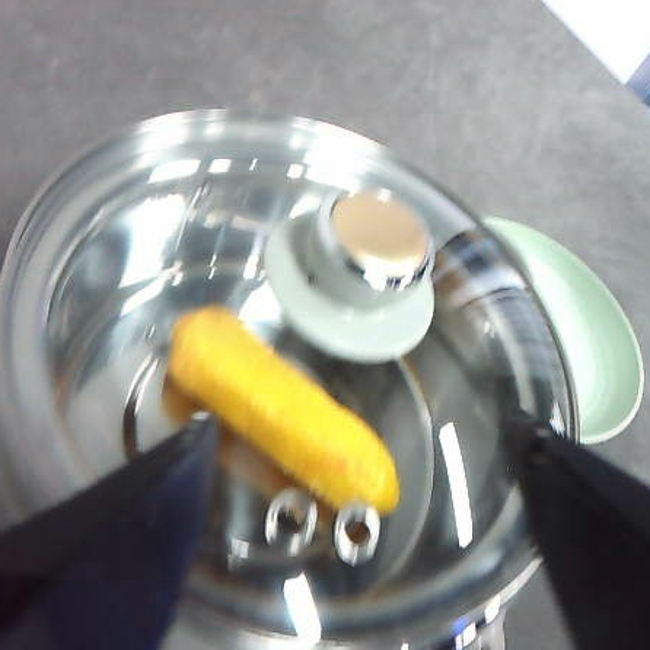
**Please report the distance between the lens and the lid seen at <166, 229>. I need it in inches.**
12 inches

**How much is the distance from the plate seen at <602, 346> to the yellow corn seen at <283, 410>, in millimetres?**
351 millimetres

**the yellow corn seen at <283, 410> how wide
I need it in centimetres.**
4 centimetres

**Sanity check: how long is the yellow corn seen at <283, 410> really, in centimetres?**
13 centimetres

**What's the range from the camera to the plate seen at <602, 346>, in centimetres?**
55 centimetres

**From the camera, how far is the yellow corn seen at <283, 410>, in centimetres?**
29 centimetres

